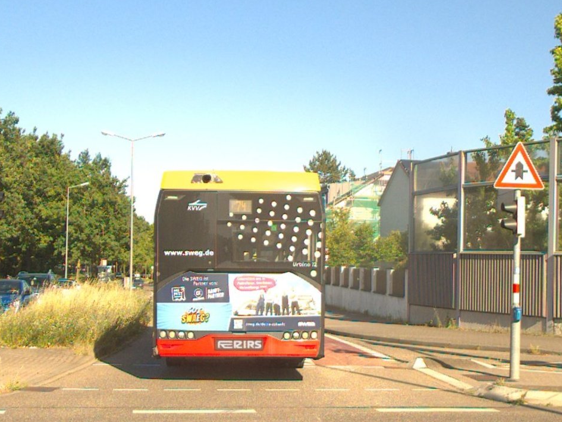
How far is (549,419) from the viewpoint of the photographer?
434 inches

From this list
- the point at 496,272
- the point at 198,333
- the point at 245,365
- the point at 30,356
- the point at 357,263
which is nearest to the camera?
the point at 198,333

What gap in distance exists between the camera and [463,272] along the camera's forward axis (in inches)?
1208

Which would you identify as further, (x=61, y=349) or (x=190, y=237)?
(x=61, y=349)

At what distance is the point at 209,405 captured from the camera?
11.9 m

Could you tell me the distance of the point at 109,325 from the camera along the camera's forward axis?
21.0 meters

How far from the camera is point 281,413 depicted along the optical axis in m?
11.3

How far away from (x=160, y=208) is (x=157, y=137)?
38060 mm

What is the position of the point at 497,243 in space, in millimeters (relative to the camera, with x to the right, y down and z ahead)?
(6652, 944, 29662)

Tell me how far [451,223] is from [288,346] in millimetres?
19175

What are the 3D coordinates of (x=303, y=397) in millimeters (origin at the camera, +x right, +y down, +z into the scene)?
(297, 2422, 13060)

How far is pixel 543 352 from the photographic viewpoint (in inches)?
927

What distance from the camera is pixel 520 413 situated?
1129cm

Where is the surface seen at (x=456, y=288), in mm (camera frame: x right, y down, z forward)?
(5665, 2400, 31097)

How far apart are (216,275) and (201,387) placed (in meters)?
1.72

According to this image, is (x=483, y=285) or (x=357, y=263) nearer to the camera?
(x=483, y=285)

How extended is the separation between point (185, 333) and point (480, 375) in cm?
572

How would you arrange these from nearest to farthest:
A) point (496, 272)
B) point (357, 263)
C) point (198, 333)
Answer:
point (198, 333), point (496, 272), point (357, 263)

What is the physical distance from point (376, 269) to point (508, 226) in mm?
11827

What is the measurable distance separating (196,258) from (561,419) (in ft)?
17.7

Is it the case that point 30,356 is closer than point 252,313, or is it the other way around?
point 252,313

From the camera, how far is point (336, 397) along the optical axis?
13030mm

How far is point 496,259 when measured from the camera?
2921 cm
